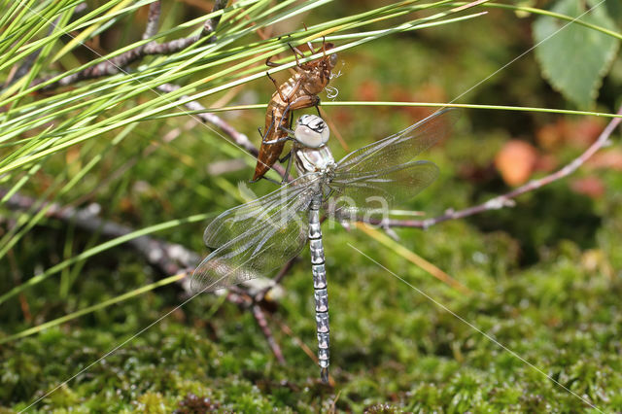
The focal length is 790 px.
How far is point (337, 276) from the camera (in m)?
0.268
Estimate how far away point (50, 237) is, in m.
0.263
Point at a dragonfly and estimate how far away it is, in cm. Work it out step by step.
Pixel: (303, 202)
Edge pixels: (196, 292), (451, 109)
Apparent size = √((451 − 196)² + (292 − 109)²) = 314 px
Actual size ≈ 7.7 cm
Depth = focal length × actual size / apparent size = 790 × 7.7 / 314 = 19.4 cm
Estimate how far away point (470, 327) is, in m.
0.241
